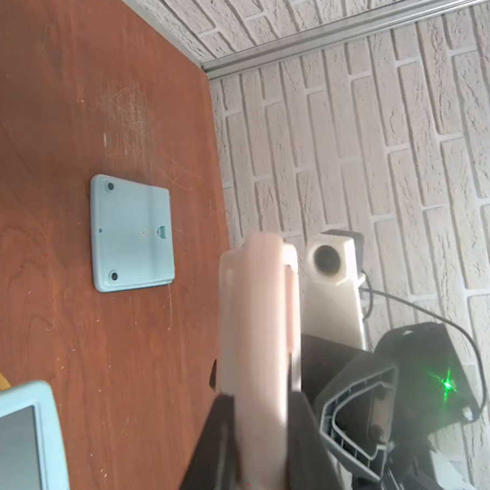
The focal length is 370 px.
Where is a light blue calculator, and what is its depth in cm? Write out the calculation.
Location: (132, 233)
Edges: (129, 180), (135, 288)
Apparent size = sqrt((135 - 129)**2 + (288 - 180)**2) = 108 px
Real size ~ 11.7 cm
Depth = focal length * real size / apparent size = 370 * 11.7 / 108 = 40.1 cm
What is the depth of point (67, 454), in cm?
32.2
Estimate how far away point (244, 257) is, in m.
0.087
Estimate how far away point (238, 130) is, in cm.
80.6
